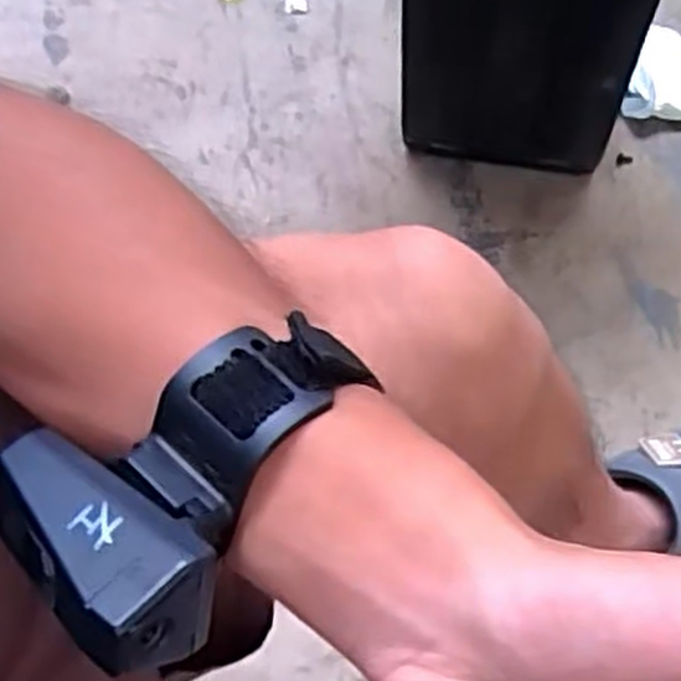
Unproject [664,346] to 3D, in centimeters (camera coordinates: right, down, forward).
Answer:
(28.5, 0.5, 78.8)

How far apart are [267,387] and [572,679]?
0.360 feet

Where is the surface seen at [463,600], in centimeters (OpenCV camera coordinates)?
(3.1, 6.5, 23.0)

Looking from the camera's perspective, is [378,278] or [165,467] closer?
[165,467]

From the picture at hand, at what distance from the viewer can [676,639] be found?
210 millimetres

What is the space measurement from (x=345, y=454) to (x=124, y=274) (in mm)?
85

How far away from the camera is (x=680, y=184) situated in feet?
2.821

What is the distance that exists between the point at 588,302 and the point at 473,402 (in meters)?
0.522

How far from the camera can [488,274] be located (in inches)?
13.07

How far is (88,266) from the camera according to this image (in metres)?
0.286

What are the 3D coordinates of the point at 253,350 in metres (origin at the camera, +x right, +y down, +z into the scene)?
(-0.023, 0.003, 0.270)

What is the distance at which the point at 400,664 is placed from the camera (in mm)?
240

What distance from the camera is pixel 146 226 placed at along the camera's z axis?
0.950 ft

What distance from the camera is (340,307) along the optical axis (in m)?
0.317

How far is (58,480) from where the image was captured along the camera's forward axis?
0.850 feet

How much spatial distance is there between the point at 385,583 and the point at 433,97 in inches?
23.94

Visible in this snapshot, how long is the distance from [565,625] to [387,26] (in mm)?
831

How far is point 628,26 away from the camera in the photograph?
67.0cm

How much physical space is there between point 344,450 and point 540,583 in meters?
0.064
